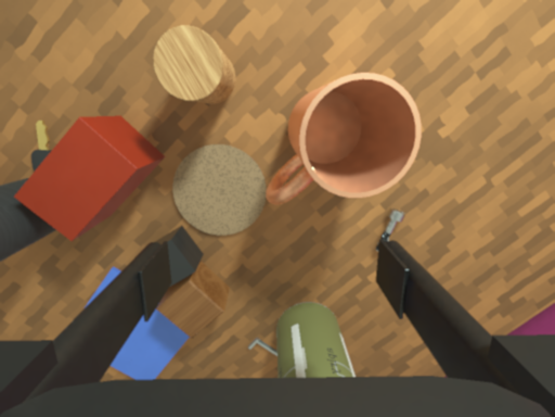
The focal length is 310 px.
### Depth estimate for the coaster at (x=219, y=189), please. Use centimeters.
Approximately 28.8 centimeters.

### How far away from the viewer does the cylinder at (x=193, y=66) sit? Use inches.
Its depth is about 7.5 inches.

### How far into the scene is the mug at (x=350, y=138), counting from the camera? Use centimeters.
27.8 centimeters from the camera.

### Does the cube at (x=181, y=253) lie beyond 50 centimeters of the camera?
No.

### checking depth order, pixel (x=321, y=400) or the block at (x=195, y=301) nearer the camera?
Closer: pixel (x=321, y=400)

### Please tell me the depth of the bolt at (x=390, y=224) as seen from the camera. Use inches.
Close to 11.6 inches.

